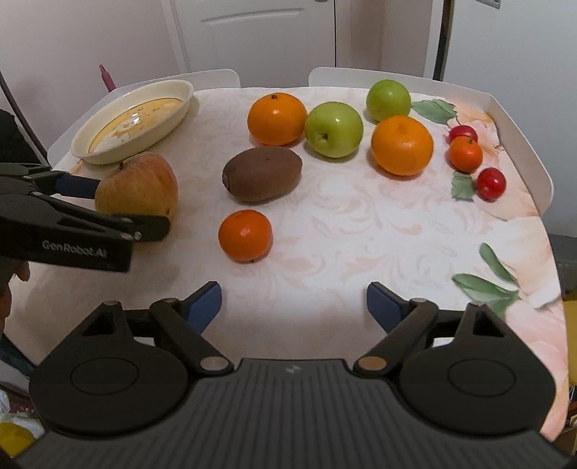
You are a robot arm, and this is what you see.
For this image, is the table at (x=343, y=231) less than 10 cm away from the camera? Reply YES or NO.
NO.
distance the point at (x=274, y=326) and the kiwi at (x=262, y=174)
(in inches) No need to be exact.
It's about 4 in.
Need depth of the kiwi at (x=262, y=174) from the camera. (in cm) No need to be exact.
Roughly 20 cm from the viewpoint.
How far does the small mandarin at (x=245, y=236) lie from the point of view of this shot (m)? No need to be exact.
Its depth is about 0.17 m.
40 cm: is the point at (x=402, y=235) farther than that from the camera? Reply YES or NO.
NO.
